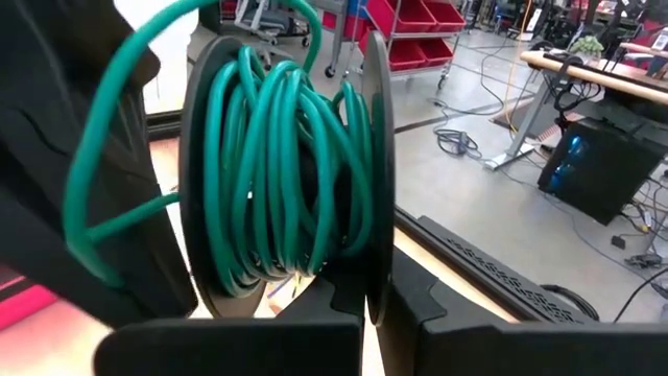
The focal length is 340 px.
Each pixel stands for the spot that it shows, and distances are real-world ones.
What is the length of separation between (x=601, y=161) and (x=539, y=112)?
1.965 feet

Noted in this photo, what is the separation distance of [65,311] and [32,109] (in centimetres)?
35.1

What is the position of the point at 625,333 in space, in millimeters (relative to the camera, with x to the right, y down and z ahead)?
(31, 15, 35)

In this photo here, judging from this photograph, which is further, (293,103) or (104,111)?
(293,103)

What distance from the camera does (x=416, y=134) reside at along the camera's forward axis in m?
2.656

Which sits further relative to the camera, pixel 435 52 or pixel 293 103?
pixel 435 52

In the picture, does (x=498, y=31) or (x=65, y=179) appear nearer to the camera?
(x=65, y=179)

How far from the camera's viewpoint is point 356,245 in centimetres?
9.0

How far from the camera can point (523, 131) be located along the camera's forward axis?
2.484 meters

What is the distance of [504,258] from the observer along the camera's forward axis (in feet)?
5.339

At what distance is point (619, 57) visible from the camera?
186.7 cm

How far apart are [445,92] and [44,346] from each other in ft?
12.094

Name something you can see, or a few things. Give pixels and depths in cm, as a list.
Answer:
- black spool (381, 157): 8.1 cm

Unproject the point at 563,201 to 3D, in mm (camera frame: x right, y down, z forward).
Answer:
(1468, 72, 2164)

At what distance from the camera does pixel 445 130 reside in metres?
2.798

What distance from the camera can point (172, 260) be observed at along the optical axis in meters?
0.078

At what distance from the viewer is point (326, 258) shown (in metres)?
0.093

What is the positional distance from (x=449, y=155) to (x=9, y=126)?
2541 mm
